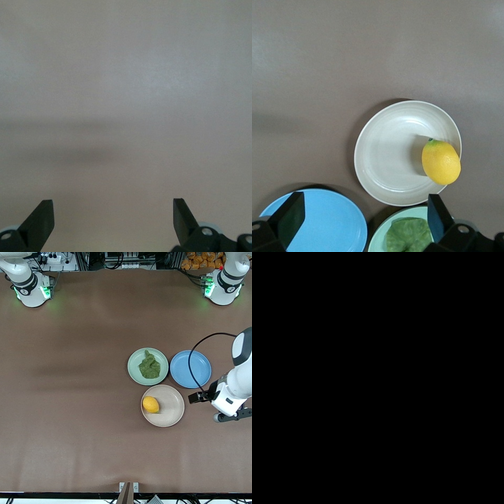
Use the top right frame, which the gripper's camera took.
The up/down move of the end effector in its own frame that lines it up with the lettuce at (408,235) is 184 mm down.
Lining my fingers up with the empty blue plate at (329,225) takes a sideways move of 85 mm left.
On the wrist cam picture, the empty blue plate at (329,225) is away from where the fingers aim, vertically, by 146 mm down.
